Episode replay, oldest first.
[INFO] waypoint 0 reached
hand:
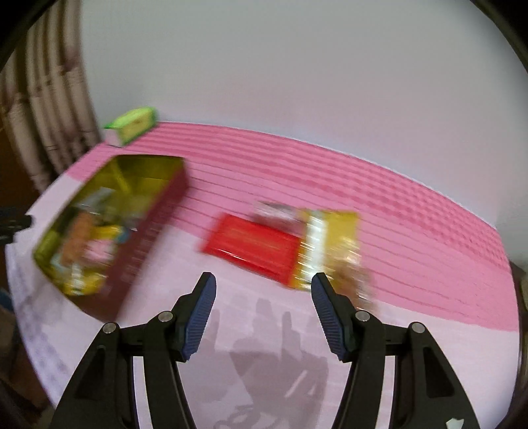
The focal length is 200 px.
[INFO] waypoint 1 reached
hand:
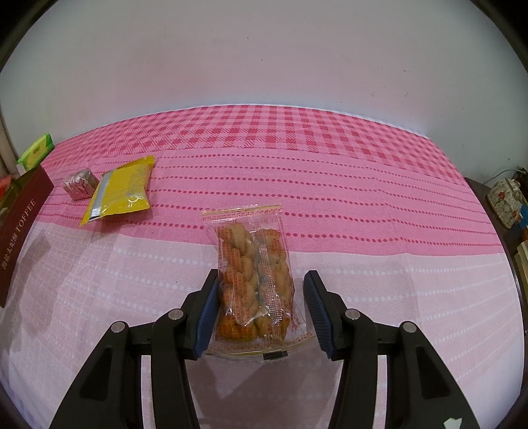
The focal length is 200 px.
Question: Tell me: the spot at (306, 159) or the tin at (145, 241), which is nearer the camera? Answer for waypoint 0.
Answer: The tin at (145, 241).

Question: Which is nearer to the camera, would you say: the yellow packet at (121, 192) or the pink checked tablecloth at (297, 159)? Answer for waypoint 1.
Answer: The yellow packet.

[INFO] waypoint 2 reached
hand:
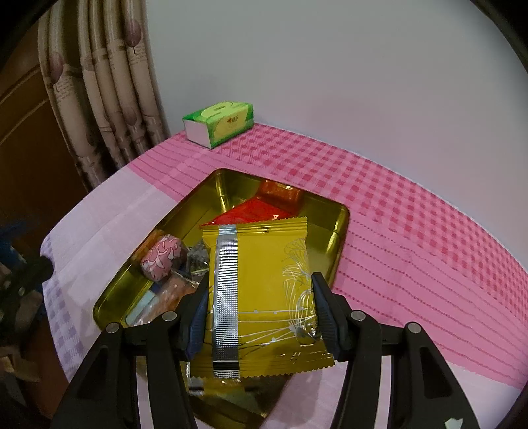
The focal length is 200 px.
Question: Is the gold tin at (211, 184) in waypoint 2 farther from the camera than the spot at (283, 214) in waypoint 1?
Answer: Yes.

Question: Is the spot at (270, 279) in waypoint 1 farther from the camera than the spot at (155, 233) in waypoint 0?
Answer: No.

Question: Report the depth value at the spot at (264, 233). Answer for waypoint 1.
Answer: About 4.7 inches.

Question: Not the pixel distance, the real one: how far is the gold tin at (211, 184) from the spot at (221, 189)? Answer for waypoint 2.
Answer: About 0.8 inches.

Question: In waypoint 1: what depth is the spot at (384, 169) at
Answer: About 8.1 inches.

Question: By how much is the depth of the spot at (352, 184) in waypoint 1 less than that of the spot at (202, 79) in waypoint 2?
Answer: 10.9 inches.

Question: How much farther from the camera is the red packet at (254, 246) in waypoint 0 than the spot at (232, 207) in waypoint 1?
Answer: 1.9 inches.

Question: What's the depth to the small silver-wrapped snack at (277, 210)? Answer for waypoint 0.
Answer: About 8.7 inches.

